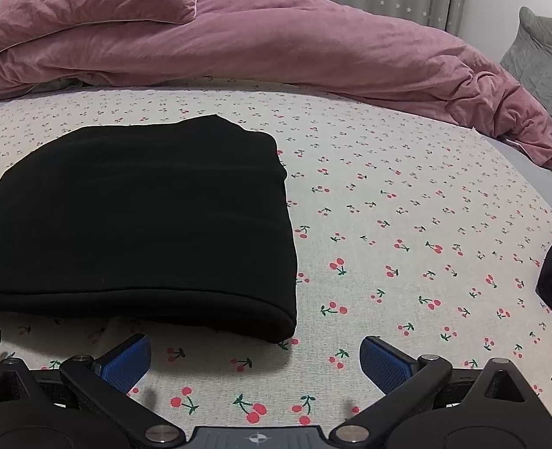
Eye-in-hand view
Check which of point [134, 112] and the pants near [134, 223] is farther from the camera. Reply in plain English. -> Comparing point [134, 112] with the pants near [134, 223], the object at greater depth is point [134, 112].
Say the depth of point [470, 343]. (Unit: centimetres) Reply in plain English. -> Point [470, 343] has a depth from the camera of 19.1 centimetres.
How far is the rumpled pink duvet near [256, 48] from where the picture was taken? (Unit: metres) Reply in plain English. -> The estimated depth of the rumpled pink duvet near [256, 48] from the camera is 0.579 metres.
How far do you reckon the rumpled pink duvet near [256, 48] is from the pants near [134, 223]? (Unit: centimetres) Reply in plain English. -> distance from the rumpled pink duvet near [256, 48] to the pants near [134, 223] is roughly 52.4 centimetres
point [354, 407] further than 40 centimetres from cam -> no
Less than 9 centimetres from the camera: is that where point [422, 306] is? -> no
